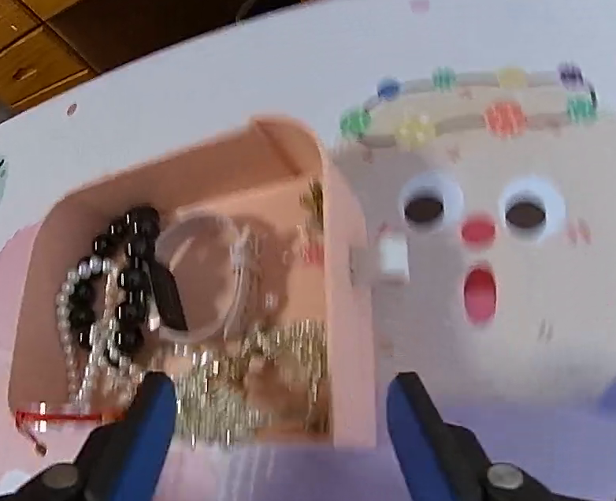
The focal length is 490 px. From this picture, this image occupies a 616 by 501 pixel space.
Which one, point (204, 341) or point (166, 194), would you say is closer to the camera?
point (204, 341)

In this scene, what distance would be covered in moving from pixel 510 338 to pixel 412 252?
0.06 metres

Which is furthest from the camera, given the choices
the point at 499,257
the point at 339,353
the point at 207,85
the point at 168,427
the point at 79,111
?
the point at 79,111

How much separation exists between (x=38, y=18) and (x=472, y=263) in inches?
37.75

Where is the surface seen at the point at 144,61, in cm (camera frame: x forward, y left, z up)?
(34.7, 12.8, 15.0)

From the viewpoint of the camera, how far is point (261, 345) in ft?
0.67

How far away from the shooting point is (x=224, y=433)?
14.8cm

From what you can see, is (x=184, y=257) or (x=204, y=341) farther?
(x=184, y=257)

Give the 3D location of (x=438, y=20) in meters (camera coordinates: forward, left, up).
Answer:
(0.246, -0.076, 0.131)

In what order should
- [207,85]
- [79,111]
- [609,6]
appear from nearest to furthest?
[609,6]
[207,85]
[79,111]

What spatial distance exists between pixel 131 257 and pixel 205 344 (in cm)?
5.3

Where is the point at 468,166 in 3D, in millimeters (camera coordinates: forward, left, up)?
(206, -72, 38)

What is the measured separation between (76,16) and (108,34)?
4.09 inches

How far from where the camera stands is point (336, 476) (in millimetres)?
176

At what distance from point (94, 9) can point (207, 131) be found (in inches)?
33.89

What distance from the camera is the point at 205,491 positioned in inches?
7.59

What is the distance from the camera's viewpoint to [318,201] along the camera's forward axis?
0.724ft

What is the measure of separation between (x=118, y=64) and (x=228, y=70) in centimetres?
85.2

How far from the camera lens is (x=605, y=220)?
0.563 ft

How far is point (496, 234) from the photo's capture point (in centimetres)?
18.9

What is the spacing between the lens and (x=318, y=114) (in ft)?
0.82

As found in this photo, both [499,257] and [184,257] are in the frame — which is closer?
[499,257]

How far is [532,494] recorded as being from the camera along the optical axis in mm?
69
